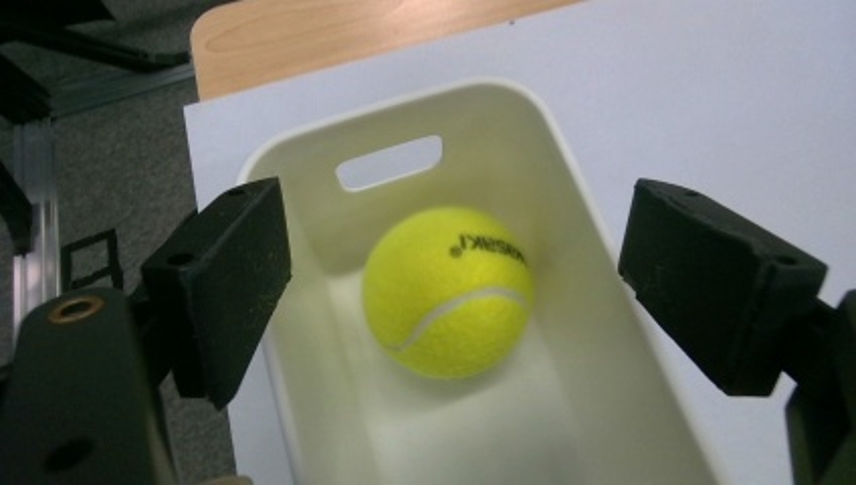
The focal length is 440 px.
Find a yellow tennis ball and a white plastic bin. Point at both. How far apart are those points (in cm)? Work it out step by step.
Yellow tennis ball: at (447, 277), depth ≈ 14.6 cm
White plastic bin: at (568, 419), depth ≈ 18.4 cm
Difference across the image ≈ 8.3 cm
Depth difference = 18.4 − 14.6 = 3.8 cm
Total distance = √(difference across the image² + depth difference²) = √(8.3² + 3.8²) = 9.1 cm
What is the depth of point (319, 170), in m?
0.16
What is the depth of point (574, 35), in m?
0.26
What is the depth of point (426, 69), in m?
0.26
